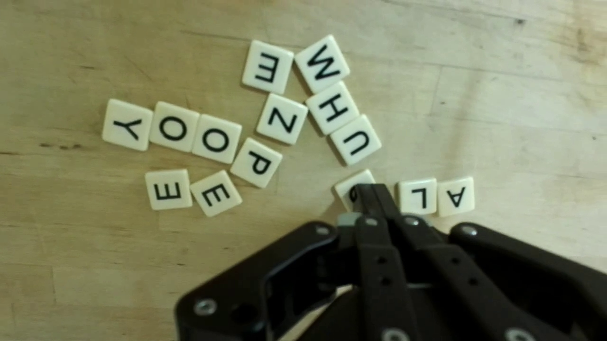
> how far away is point (124, 218) from the camera in this shot
About 16.8 centimeters
> Is the rounded letter at (347, 189) in excess of 10 centimeters from the lens?
Yes
> What is the distance between the camera and point (533, 173)?
About 18.0 centimeters
> is point (127, 25) closer than 30 centimeters to the camera
Yes
